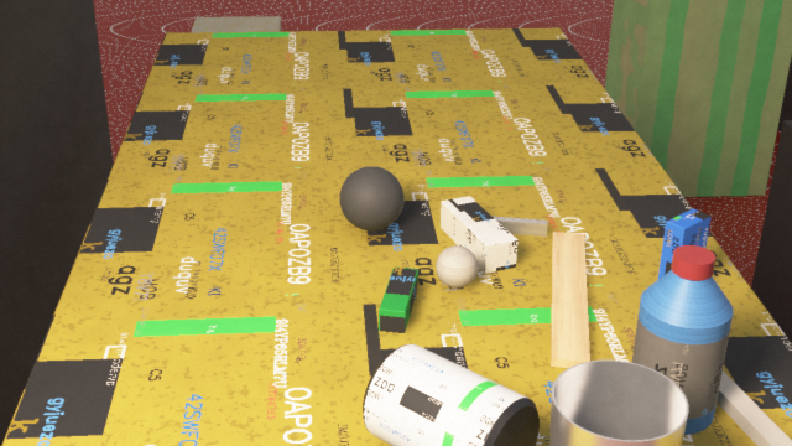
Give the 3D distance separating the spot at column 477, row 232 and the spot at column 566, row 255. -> roughly 9.2 cm
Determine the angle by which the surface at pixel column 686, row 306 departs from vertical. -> roughly 37°
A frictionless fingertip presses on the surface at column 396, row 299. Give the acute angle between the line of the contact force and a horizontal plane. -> roughly 90°
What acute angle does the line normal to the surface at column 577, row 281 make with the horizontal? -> roughly 90°
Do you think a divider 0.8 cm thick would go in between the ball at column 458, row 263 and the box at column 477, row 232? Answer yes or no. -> yes
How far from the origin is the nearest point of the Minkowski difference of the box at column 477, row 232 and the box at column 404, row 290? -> roughly 7.3 cm
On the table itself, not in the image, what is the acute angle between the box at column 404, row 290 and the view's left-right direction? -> roughly 81°
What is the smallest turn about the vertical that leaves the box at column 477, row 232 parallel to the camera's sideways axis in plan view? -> roughly 67°
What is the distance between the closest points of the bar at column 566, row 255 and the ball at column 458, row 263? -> roughly 7.1 cm
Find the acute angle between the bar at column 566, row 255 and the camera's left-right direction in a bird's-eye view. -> roughly 82°
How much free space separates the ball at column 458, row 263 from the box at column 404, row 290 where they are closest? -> roughly 1.8 cm
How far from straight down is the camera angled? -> roughly 63°
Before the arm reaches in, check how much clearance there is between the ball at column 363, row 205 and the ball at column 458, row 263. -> roughly 9.1 cm
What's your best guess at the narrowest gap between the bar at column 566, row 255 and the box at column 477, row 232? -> roughly 3.5 cm
